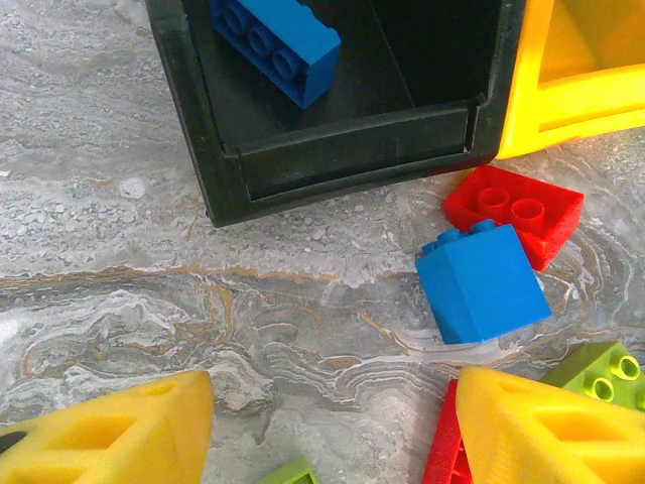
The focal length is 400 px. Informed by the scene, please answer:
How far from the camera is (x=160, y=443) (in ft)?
0.222

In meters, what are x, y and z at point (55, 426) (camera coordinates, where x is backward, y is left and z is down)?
(-0.066, 0.046, 0.031)

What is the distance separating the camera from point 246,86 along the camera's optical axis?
0.622ft

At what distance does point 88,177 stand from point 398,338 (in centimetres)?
15.0

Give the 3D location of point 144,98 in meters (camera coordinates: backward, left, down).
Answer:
(-0.183, 0.085, -0.067)

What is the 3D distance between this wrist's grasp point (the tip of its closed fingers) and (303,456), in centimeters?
7.2

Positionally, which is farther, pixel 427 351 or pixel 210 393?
pixel 427 351

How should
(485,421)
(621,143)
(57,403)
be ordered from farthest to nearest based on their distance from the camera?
(621,143)
(57,403)
(485,421)

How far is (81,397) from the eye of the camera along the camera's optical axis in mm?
145

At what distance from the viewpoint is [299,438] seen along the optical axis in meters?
0.152

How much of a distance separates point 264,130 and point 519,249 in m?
0.121

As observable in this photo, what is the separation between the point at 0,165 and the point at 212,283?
0.102 meters

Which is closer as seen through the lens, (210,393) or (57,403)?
(210,393)

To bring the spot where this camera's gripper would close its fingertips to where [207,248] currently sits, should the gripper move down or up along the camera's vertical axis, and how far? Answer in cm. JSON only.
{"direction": "up", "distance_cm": 3.3}

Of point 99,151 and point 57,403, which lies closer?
point 57,403

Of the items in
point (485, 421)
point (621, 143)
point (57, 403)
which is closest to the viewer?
point (485, 421)

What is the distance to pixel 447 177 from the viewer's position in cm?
19.6

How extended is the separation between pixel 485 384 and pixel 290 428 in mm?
98

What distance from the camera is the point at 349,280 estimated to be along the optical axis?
0.567ft

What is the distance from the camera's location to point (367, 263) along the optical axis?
176 millimetres

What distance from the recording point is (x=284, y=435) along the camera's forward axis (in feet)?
0.497

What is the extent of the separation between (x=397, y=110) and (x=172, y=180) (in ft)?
0.373

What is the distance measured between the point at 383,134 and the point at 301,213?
0.173ft

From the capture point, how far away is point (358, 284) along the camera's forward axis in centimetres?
17.3

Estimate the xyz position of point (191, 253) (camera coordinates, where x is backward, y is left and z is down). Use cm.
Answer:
(-16.6, 5.7, 0.5)

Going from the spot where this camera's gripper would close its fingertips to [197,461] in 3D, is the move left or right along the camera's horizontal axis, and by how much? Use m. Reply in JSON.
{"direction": "left", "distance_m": 0.029}

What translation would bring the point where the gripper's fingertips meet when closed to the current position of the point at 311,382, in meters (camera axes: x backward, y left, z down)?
(-0.066, 0.008, 0.021)
